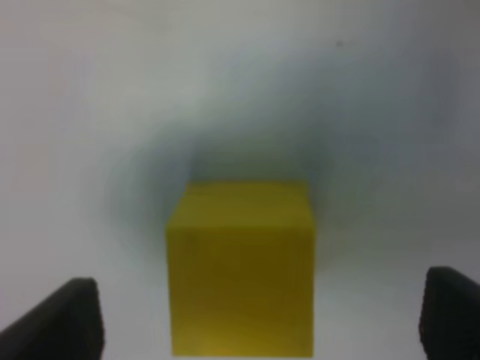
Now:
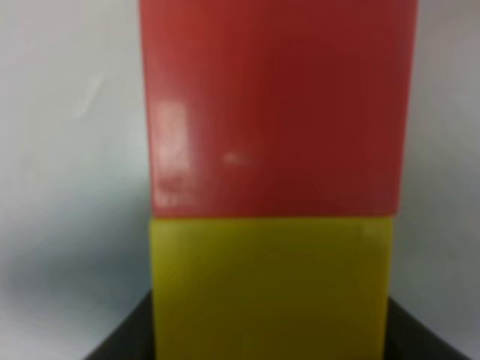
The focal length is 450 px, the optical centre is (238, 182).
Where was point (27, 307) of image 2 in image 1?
out of view
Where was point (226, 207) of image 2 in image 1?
out of view
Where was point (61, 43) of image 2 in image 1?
out of view
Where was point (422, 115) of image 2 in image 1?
out of view
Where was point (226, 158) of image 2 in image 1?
out of view
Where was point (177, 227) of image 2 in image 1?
out of view
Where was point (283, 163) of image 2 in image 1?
out of view
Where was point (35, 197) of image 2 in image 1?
out of view
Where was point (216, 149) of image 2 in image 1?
out of view
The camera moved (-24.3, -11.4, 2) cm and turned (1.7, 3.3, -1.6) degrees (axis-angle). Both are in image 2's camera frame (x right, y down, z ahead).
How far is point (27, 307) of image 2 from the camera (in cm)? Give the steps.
Same point in image 1: out of view, so can't triangulate
Estimated depth ≈ 11.7 cm
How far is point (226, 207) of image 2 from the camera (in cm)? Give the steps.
Same point in image 1: out of view, so can't triangulate
Estimated depth ≈ 8.4 cm
